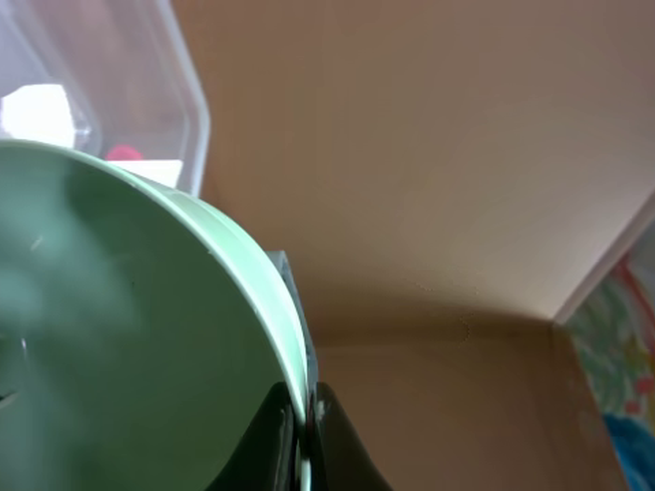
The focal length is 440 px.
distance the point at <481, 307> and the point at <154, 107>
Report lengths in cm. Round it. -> It's about 98cm.
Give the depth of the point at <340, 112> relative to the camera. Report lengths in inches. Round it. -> The depth is 25in.
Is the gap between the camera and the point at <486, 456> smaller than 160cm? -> Yes
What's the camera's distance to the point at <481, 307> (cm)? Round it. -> I'd estimate 113cm.
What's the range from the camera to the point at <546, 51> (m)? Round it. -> 0.59m from the camera.
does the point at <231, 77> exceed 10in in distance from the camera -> Yes
